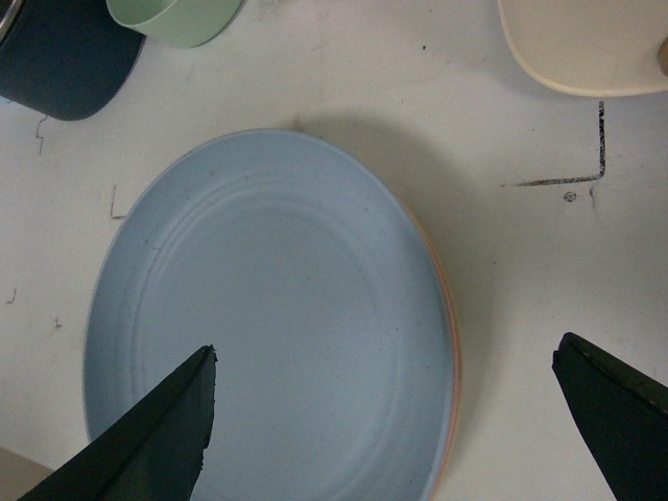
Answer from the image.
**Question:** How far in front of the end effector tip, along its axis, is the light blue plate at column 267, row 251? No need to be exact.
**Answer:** 0.14 meters

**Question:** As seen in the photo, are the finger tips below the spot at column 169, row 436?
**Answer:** no

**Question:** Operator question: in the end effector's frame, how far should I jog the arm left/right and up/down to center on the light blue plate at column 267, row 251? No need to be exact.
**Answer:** left by 0.05 meters; down by 0.05 meters

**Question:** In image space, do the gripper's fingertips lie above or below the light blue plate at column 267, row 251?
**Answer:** below

